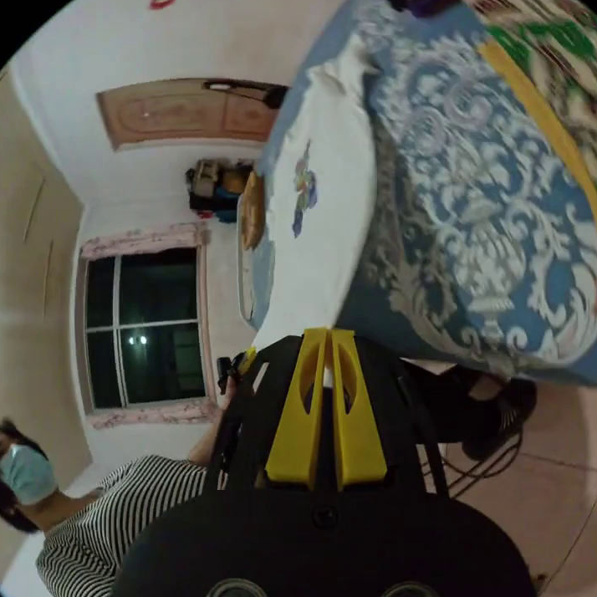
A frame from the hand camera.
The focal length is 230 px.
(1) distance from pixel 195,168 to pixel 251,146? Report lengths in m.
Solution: Around 0.98m.
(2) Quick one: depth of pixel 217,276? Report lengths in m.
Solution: Around 4.02m.
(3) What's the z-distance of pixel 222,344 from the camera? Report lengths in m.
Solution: Around 3.88m.
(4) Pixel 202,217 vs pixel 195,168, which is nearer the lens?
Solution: Pixel 195,168.
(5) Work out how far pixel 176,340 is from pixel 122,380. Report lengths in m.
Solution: Around 1.32m.
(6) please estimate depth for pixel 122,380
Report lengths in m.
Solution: Around 3.52m.
